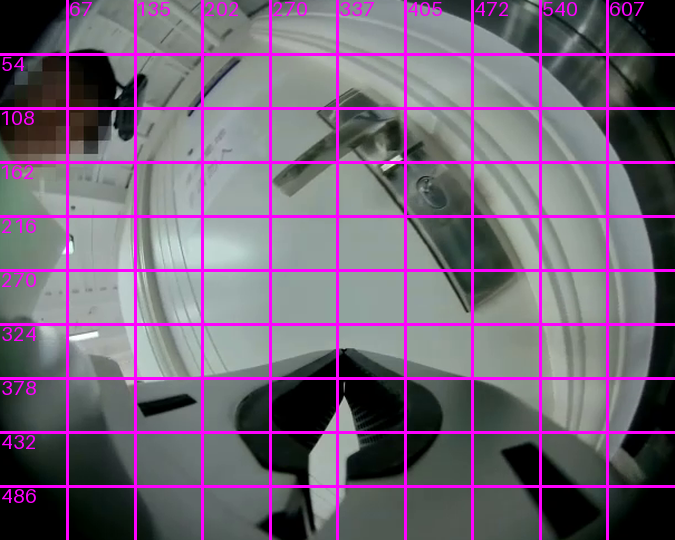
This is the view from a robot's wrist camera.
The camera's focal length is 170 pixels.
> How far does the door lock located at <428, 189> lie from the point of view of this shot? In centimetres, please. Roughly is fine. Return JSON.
{"answer_cm": 15}
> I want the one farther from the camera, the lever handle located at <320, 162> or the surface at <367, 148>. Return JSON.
{"answer": "surface at <367, 148>"}
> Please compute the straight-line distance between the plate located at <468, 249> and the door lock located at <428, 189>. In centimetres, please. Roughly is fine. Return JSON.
{"answer_cm": 7}
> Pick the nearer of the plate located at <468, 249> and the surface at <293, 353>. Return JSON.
{"answer": "plate located at <468, 249>"}
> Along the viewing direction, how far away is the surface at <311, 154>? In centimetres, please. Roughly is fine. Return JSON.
{"answer_cm": 13}
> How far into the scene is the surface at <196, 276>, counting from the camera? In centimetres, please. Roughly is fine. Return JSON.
{"answer_cm": 31}
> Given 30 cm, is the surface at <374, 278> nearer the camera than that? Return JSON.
{"answer": true}
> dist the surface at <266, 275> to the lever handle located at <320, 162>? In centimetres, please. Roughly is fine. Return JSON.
{"answer_cm": 18}
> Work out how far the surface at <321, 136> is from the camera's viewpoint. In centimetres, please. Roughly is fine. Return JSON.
{"answer_cm": 20}
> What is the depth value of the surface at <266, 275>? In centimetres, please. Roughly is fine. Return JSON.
{"answer_cm": 24}
